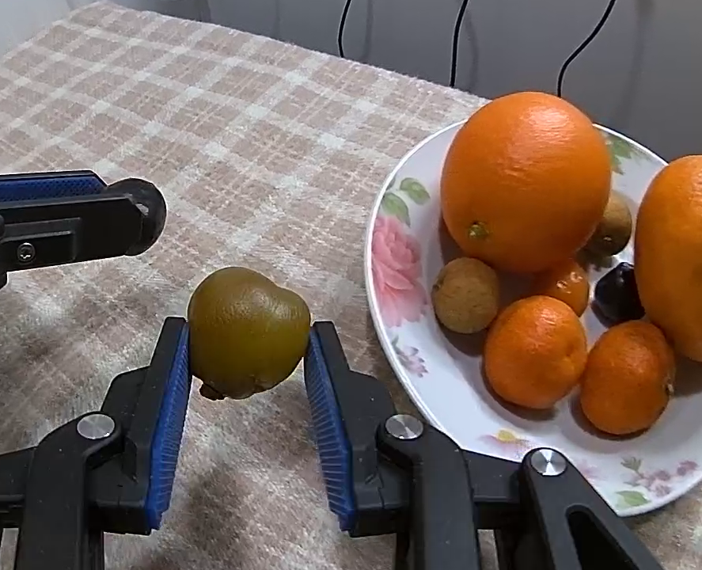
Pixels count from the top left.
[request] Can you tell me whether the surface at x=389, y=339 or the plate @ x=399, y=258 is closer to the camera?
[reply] the surface at x=389, y=339
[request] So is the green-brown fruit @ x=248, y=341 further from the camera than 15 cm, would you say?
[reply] no
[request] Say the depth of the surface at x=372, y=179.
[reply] 23.3 cm
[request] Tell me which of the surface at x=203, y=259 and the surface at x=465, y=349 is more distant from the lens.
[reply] the surface at x=203, y=259
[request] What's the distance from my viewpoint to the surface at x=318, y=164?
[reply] 23.8 cm
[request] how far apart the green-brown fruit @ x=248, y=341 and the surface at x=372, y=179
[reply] 14.4 cm
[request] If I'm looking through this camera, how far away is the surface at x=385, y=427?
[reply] 8.5 cm
